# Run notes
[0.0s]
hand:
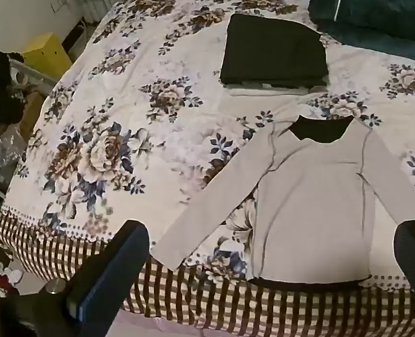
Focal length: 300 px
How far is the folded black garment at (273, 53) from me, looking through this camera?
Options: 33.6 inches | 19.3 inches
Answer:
33.6 inches
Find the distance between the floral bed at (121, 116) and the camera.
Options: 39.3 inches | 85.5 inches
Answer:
39.3 inches
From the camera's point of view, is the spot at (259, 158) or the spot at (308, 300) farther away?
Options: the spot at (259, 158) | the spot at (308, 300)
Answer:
the spot at (259, 158)
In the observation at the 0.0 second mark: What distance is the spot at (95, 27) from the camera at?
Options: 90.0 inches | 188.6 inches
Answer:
90.0 inches
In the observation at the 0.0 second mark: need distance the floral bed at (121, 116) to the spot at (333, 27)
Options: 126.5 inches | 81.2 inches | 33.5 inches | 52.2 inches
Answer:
33.5 inches
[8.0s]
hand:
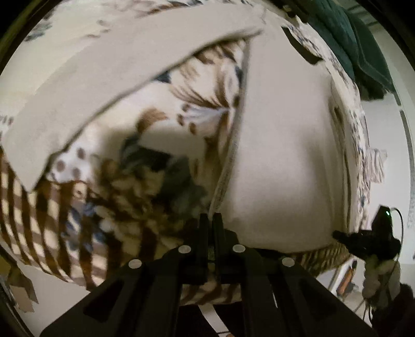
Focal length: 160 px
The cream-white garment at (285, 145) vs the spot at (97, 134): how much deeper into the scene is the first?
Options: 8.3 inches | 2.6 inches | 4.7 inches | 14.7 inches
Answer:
2.6 inches
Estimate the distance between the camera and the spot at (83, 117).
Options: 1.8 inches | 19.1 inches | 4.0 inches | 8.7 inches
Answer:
4.0 inches
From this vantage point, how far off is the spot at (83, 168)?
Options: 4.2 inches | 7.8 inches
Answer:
4.2 inches
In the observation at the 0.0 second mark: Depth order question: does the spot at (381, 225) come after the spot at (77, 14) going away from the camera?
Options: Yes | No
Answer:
No
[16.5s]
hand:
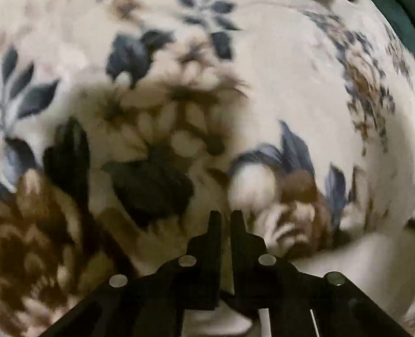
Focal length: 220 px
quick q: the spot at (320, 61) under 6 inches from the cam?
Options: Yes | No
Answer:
No
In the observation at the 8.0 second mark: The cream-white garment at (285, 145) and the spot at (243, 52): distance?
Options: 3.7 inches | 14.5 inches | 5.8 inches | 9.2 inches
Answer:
5.8 inches
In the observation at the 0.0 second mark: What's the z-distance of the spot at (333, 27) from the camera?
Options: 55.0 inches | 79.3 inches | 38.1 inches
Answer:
38.1 inches
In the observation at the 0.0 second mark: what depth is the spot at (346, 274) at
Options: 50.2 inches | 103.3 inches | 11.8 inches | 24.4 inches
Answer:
24.4 inches
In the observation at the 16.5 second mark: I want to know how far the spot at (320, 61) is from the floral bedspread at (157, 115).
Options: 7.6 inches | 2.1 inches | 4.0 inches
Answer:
7.6 inches
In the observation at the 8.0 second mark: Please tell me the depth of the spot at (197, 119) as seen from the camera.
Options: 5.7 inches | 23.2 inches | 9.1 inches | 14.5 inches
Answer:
5.7 inches
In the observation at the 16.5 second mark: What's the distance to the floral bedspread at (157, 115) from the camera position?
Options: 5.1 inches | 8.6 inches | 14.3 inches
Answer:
5.1 inches
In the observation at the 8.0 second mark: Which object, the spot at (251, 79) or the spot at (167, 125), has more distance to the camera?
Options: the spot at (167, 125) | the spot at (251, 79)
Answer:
the spot at (251, 79)
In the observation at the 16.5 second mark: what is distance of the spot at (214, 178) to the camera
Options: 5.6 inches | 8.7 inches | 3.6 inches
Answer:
5.6 inches
